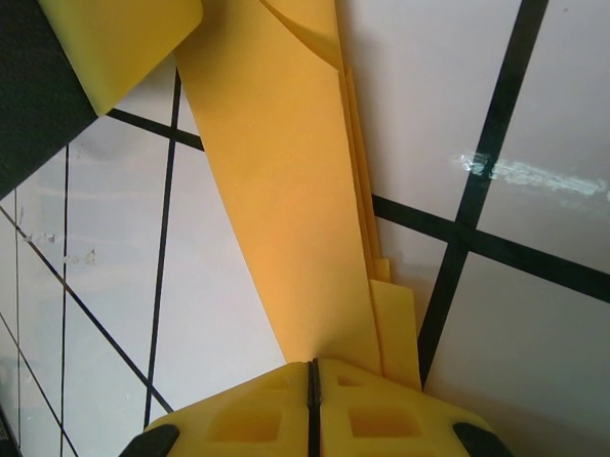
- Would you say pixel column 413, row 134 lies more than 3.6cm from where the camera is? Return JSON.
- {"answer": true}
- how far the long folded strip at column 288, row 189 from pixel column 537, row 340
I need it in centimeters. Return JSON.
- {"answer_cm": 5.8}
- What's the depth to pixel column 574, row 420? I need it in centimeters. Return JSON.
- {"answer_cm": 6.2}
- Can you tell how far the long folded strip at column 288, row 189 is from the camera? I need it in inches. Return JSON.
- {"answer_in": 3.7}
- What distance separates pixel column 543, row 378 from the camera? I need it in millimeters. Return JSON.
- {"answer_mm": 64}
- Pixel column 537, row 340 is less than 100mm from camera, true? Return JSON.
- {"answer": true}
